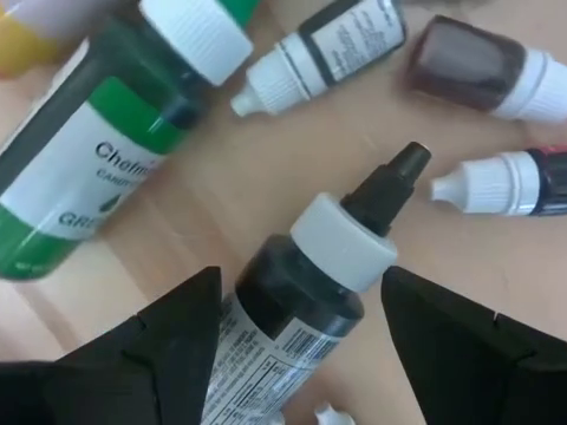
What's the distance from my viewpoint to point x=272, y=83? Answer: Around 10.1 cm.
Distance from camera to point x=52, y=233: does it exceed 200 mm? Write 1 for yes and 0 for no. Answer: 0
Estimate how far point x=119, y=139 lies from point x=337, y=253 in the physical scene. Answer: Straight line: 6.0 cm.
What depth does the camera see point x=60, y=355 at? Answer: 14.5 cm.
